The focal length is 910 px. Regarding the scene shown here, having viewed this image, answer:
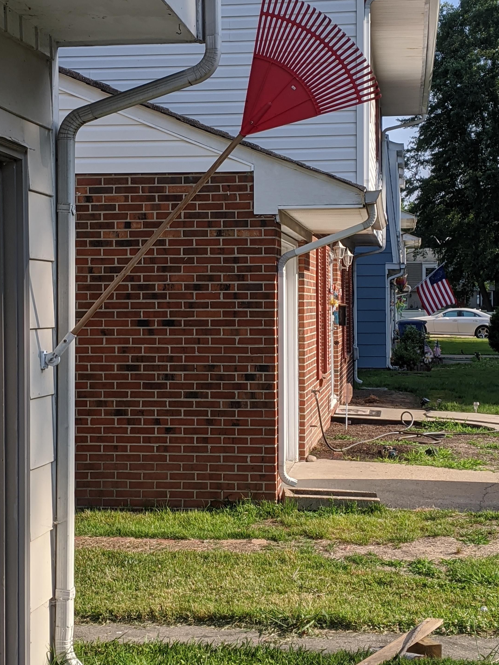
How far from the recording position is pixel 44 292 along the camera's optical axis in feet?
13.0

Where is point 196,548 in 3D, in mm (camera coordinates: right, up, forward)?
(-391, -1591, 6768)

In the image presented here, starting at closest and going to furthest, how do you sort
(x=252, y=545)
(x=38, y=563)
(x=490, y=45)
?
(x=38, y=563)
(x=252, y=545)
(x=490, y=45)

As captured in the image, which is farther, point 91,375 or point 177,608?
point 91,375

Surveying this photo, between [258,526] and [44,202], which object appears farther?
[258,526]

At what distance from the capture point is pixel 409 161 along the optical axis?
128 ft

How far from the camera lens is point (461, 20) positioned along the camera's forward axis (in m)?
36.3

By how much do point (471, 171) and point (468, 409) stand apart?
22595mm

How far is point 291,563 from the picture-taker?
6274 mm

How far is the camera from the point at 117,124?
7.77 metres

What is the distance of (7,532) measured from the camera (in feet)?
11.9

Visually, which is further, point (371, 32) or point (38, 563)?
point (371, 32)

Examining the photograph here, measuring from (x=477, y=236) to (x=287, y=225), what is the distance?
2862 centimetres

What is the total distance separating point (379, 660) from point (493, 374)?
17874 millimetres

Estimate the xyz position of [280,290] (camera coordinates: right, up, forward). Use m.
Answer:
(0.28, 0.37, 8.03)

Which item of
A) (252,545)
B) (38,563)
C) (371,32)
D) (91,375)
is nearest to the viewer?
(38,563)

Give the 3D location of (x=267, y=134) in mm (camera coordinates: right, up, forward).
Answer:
(186, 2096, 9552)

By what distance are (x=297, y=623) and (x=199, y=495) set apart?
9.60 ft

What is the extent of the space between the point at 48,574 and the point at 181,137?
4591 millimetres

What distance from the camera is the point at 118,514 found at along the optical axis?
768 cm

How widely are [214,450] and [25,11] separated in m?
4.92

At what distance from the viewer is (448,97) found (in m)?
35.4

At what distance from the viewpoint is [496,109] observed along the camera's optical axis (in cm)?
3526
